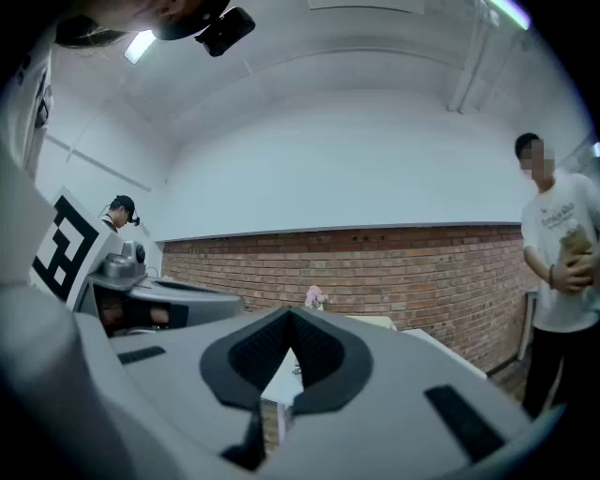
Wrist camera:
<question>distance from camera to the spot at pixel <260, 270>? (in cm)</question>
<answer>105.3 centimetres</answer>
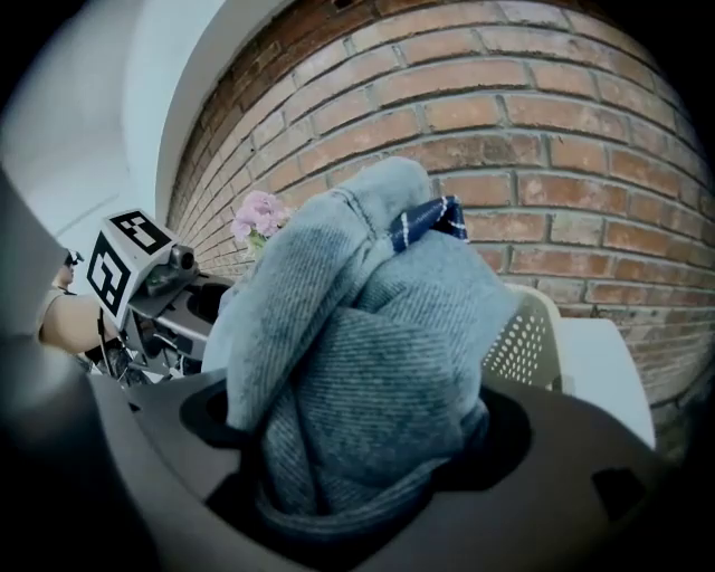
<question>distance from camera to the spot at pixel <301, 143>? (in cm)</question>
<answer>26.5 centimetres</answer>
